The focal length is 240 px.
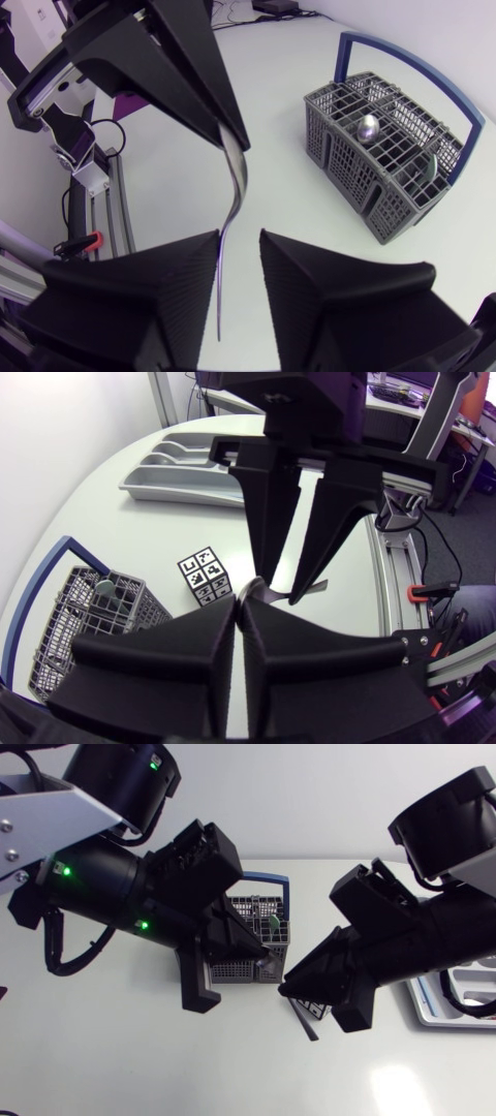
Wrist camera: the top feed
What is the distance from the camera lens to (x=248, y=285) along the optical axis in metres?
0.30

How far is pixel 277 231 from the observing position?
33.5cm

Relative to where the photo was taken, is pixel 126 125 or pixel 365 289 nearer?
pixel 365 289

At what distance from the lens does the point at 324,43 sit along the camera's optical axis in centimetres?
62.2

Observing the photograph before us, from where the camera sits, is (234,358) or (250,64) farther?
(250,64)

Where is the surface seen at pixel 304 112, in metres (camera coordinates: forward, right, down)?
(0.461, 0.117, -0.152)

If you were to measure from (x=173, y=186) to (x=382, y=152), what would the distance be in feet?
1.13

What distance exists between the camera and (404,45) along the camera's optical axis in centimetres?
53.6

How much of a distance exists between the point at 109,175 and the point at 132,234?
0.442 ft

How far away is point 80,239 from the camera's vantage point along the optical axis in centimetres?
31.1

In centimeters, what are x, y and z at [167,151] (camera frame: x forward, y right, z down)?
(47.0, -16.8, -7.2)

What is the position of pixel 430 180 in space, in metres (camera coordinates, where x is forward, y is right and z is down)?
(0.200, 0.199, -0.003)

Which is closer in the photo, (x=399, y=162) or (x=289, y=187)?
(x=399, y=162)

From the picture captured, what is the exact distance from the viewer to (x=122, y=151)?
1.660 ft

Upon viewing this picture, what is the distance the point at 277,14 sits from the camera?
82.9cm

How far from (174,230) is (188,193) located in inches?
2.81

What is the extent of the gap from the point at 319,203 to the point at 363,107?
15.4cm

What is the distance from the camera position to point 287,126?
0.44 m

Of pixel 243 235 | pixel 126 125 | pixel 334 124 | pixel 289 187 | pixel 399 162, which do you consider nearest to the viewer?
pixel 399 162

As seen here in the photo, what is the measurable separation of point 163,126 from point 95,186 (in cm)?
21.7

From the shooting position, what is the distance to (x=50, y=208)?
1.18 m

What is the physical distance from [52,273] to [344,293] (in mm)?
64

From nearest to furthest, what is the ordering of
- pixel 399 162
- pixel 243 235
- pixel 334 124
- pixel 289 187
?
pixel 399 162, pixel 334 124, pixel 243 235, pixel 289 187
